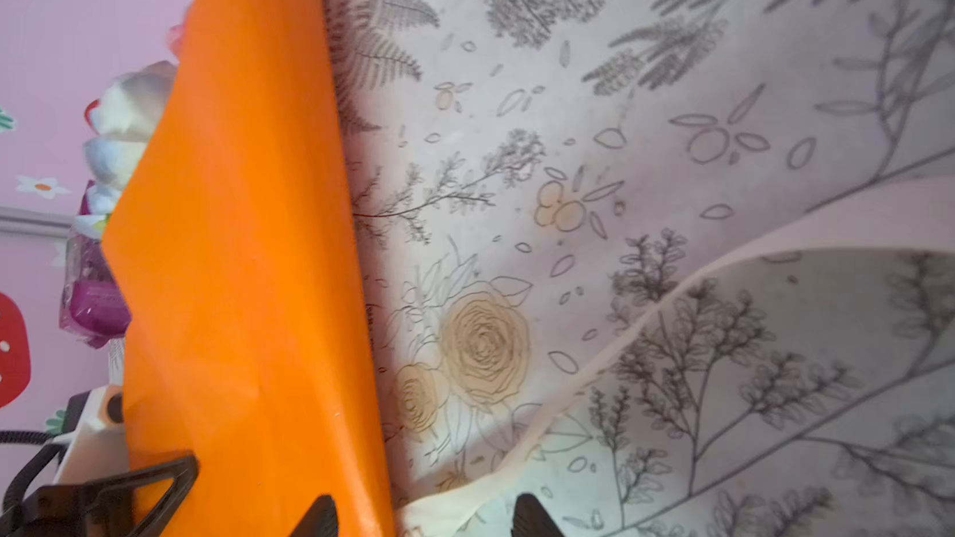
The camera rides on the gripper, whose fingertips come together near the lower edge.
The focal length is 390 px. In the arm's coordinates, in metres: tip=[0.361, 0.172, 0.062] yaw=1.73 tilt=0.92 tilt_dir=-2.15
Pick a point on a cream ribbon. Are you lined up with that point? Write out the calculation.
Cream ribbon: at (883, 217)
Spot straight below the gripper: (521, 470)
Offset right in the image ≈ 0.084 m
Offset up in the image ≈ 0.062 m
Image right, in the arm's axes = (cos(yaw), sin(yaw)) = (cos(1.73), sin(1.73)) = (-0.159, 0.987)
Image up, in the arm's axes = (-sin(yaw), cos(yaw)) = (-0.987, -0.159)
Move = offset right * image right + offset up * image up = 0.084 * (-0.159, 0.987) + 0.062 * (-0.987, -0.159) = (-0.075, 0.073) m
New position = tip + move = (0.361, 0.172) + (-0.075, 0.073) = (0.286, 0.245) m
Length of the move = sqrt((-0.075)^2 + 0.073^2) = 0.105 m
Lined up (within 0.02 m)? 0.105 >= 0.02, so no
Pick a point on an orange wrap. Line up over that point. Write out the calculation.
Orange wrap: at (249, 261)
Spot straight below the gripper: (521, 470)
Offset right in the image ≈ -0.124 m
Offset up in the image ≈ 0.077 m
Image right, in the arm's axes = (cos(yaw), sin(yaw)) = (cos(1.73), sin(1.73)) = (-0.159, 0.987)
Image up, in the arm's axes = (-sin(yaw), cos(yaw)) = (-0.987, -0.159)
Move = offset right * image right + offset up * image up = -0.124 * (-0.159, 0.987) + 0.077 * (-0.987, -0.159) = (-0.056, -0.135) m
New position = tip + move = (0.361, 0.172) + (-0.056, -0.135) = (0.305, 0.037) m
Length of the move = sqrt((-0.056)^2 + (-0.135)^2) = 0.146 m
Lined up to begin with (within 0.02 m)? 0.146 >= 0.02, so no
